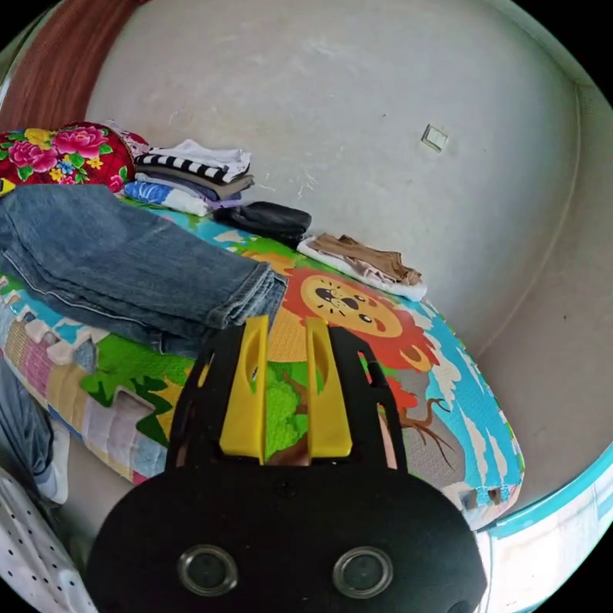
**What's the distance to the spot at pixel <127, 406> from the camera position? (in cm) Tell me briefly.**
13.9 centimeters, roughly.

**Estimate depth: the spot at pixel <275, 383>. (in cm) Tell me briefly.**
About 22.5 centimeters.

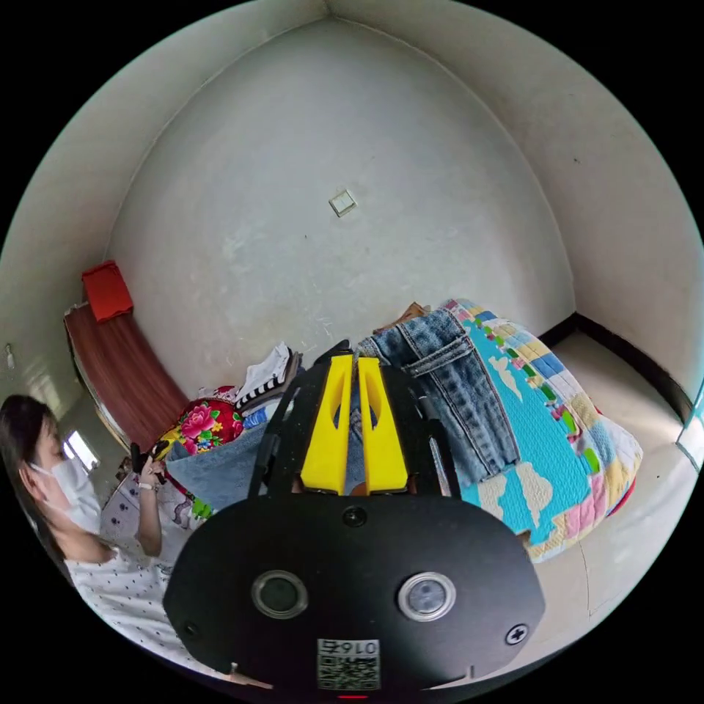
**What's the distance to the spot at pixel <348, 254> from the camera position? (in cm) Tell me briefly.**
97.8 centimeters, roughly.

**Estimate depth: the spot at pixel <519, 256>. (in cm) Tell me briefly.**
About 88.0 centimeters.

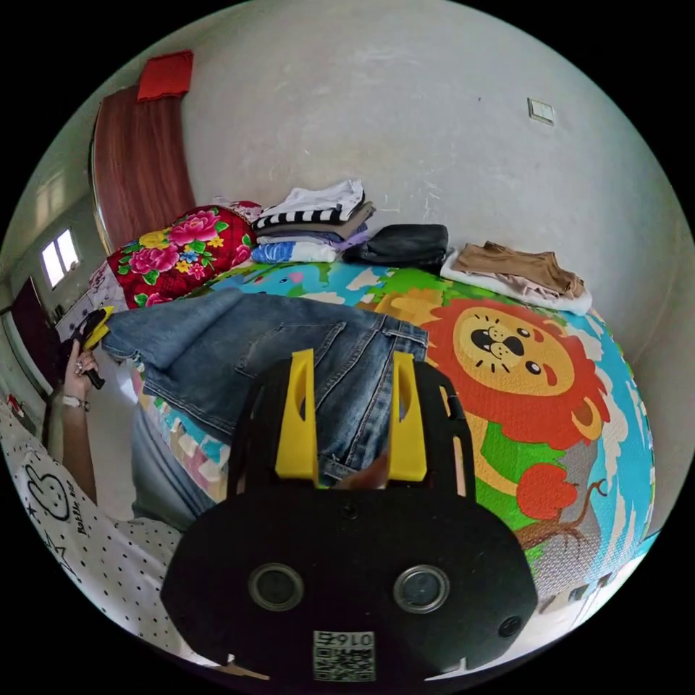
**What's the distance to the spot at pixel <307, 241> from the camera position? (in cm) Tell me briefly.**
65.3 centimeters, roughly.

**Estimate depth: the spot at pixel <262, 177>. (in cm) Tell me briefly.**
About 77.2 centimeters.

